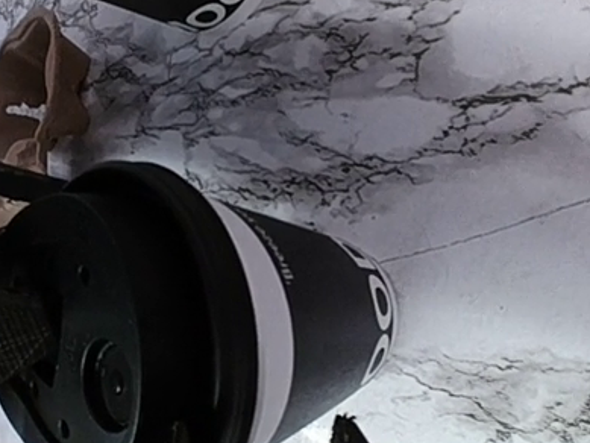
the takeout coffee at (311, 308) distance from lens = 5 inches.
closer one (point (185, 235), point (149, 153)) = Point (185, 235).
additional distance point (305, 25) beyond point (217, 389) = 6 inches.
straight-line distance point (58, 202) to point (217, 389) = 2 inches.
dist point (185, 235) to point (305, 25) = 7 inches.
